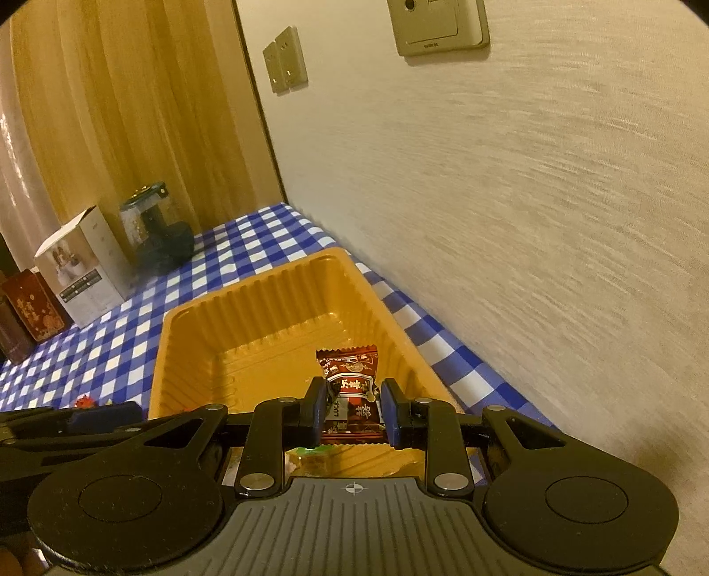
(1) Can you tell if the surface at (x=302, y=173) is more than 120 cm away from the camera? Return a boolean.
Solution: False
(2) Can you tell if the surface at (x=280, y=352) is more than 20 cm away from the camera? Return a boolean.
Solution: True
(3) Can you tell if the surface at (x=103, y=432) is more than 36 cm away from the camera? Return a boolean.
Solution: False
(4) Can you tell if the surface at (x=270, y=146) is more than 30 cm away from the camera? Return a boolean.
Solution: True
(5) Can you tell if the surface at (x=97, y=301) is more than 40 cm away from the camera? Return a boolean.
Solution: True
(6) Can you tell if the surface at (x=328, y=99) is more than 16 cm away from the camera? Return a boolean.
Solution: True
